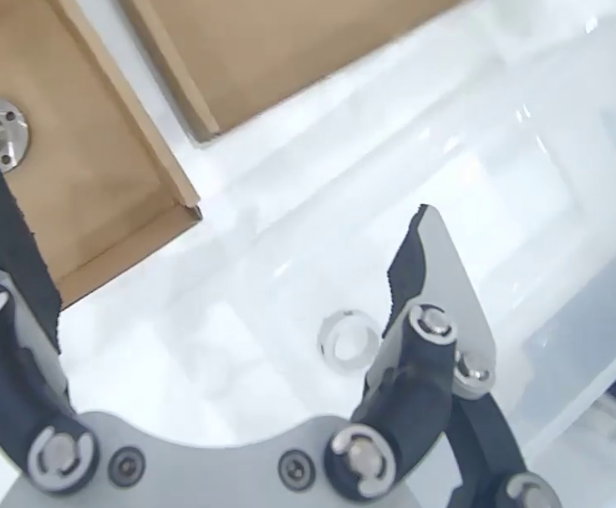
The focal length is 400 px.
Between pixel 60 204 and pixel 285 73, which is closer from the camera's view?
pixel 60 204

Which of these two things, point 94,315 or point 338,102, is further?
point 338,102

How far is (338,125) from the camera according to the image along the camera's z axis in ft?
1.014

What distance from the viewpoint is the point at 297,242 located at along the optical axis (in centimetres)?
31.5

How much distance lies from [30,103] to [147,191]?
10.2cm

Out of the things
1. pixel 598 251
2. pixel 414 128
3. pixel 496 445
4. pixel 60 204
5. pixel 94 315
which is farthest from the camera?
pixel 598 251

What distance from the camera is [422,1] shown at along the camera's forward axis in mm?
311

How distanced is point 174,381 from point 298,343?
0.099m

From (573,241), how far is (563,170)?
6.5cm

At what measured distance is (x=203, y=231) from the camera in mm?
289

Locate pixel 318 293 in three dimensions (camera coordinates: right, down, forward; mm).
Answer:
(8, 30, 328)

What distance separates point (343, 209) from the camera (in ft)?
1.059

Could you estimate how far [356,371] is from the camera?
1.126ft

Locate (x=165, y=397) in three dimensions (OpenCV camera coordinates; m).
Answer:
(-0.106, 0.109, 0.301)

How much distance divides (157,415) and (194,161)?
0.193 metres

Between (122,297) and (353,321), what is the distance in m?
0.176

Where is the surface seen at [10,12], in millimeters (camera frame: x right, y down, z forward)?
(-197, -161, 210)

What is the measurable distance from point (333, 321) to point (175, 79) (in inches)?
8.46

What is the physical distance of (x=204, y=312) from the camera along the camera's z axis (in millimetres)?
300

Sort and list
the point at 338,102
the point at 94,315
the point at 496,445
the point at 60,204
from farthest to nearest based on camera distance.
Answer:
the point at 338,102
the point at 94,315
the point at 60,204
the point at 496,445

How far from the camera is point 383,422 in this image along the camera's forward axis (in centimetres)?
7.7

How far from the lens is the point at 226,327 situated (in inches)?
12.11
